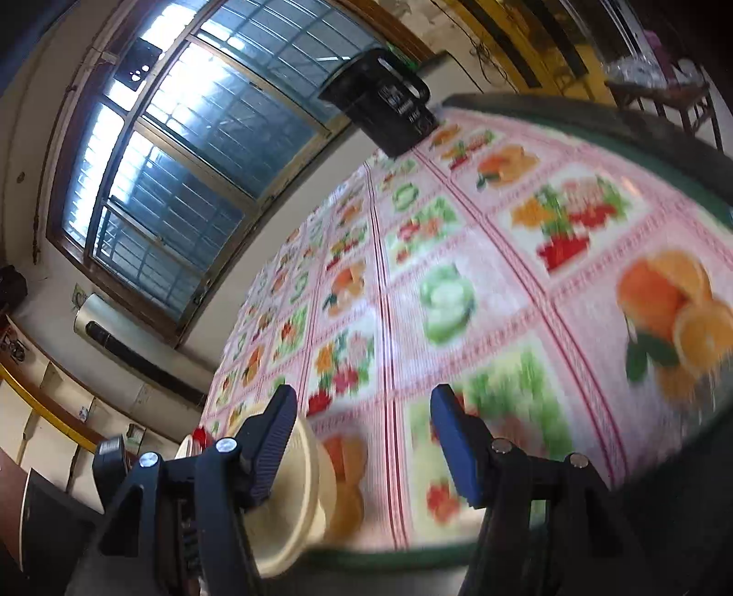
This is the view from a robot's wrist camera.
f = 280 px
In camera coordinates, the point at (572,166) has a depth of 16.7 centimeters.
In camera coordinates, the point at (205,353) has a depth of 204.4 centimeters.
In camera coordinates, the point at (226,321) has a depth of 186.0 centimeters.
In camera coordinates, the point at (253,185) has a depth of 147.4 centimeters.
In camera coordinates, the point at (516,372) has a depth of 13.3 centimeters.
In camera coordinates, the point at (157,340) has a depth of 173.7 centimeters.
